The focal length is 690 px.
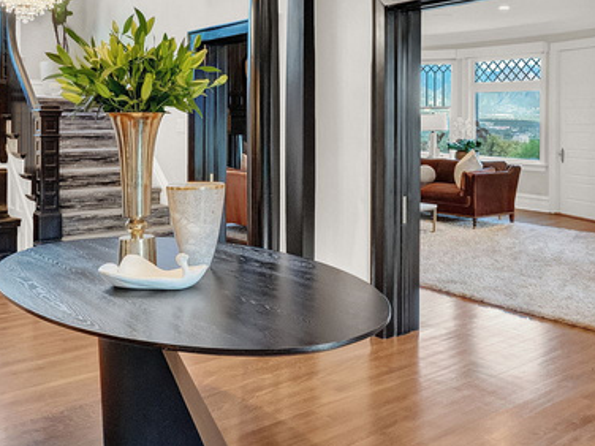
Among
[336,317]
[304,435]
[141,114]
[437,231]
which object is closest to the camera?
[336,317]

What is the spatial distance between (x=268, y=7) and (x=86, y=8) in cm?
520

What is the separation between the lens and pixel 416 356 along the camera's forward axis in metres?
3.98

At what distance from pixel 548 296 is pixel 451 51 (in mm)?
6383

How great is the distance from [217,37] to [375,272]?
9.03 ft

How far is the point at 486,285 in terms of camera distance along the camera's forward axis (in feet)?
18.1

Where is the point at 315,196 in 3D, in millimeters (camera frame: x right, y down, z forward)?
(138, -201, 4685)

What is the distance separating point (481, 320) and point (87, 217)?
3606 mm

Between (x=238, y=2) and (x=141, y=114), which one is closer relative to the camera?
(x=141, y=114)

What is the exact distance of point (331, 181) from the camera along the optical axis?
458 centimetres

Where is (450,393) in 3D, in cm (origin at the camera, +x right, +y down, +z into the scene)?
(75, 79, 345)

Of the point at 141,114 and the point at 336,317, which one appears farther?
the point at 141,114

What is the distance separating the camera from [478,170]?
8.35 meters

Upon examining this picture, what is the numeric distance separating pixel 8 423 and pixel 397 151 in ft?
7.94

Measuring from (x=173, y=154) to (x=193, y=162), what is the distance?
15.6 inches

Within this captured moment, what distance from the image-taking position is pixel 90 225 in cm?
640

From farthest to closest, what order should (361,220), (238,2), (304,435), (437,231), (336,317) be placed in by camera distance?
(437,231)
(238,2)
(361,220)
(304,435)
(336,317)

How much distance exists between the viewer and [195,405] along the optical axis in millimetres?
2605

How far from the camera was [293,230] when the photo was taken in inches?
180

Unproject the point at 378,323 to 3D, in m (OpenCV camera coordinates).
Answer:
(0.23, 0.26, 1.93)

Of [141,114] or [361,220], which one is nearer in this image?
[141,114]

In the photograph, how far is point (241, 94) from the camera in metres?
6.23

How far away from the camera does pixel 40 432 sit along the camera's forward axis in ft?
10.3
